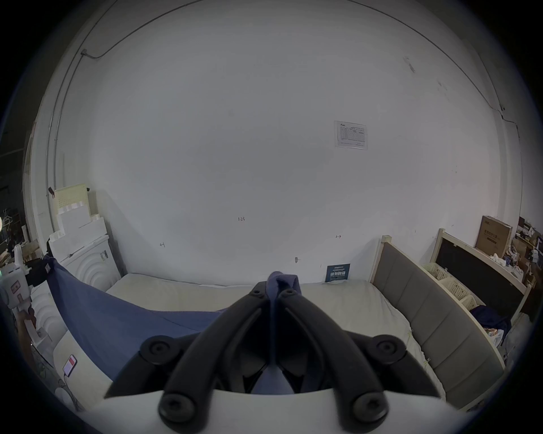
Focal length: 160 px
Looking at the spot at pixel column 398, row 241 and the spot at pixel column 382, row 275, the camera sits closer to the spot at pixel column 382, row 275.
In the real scene, the spot at pixel column 398, row 241 and the spot at pixel column 306, row 230 are separated by 77.4 cm, point to point.
Comparing how far the spot at pixel column 140, row 257 and the spot at pixel column 222, row 129 are from the camera, the farther is the spot at pixel column 140, row 257.
The depth of the spot at pixel column 283, row 250 is 100.3 cm.
The z-distance from the camera to the spot at pixel column 306, row 230 is 96.8 cm.
